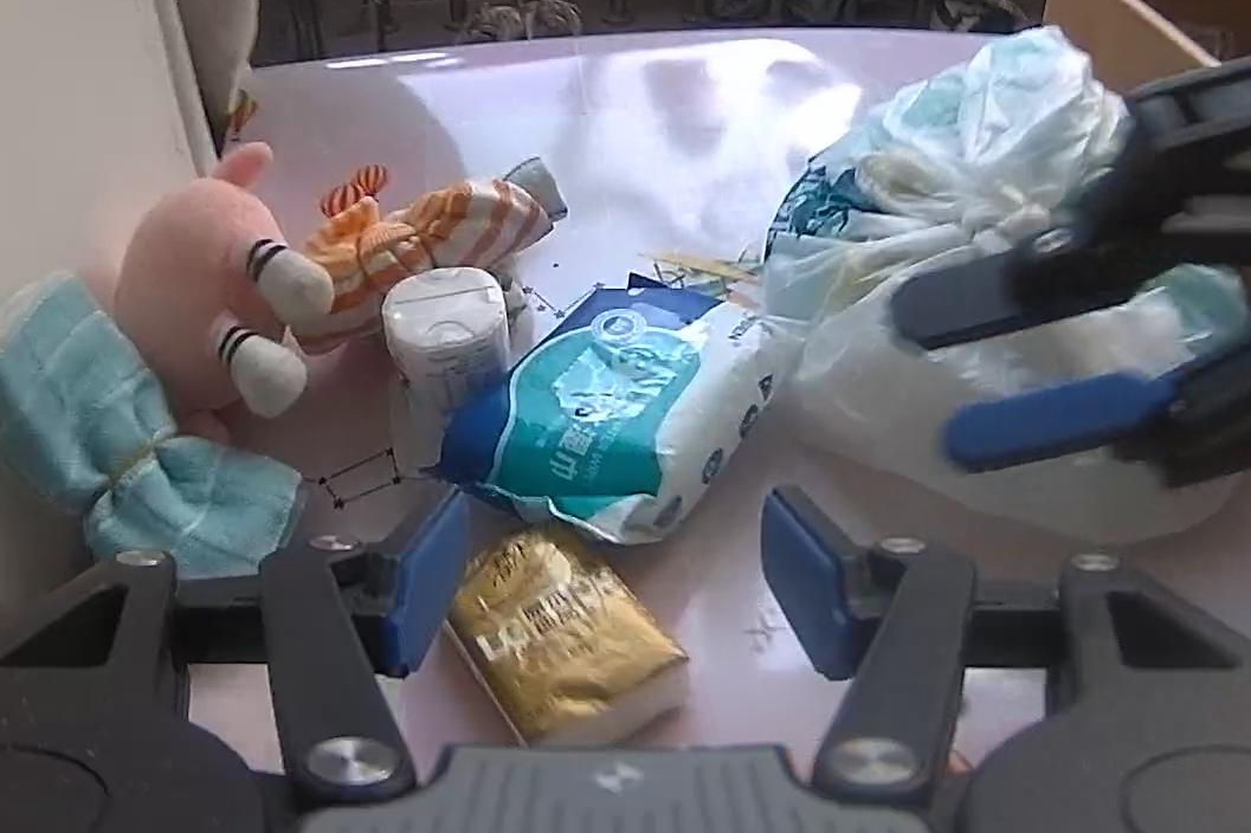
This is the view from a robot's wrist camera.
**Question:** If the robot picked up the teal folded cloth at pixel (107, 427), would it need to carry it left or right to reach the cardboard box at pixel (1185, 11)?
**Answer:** right

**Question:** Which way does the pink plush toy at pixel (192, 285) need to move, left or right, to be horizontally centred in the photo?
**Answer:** right

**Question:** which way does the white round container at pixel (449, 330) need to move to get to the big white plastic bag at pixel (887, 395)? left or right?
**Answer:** right

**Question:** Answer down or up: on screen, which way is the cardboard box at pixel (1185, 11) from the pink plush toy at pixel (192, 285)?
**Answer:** up

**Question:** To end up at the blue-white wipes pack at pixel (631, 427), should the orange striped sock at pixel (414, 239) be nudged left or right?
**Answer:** right

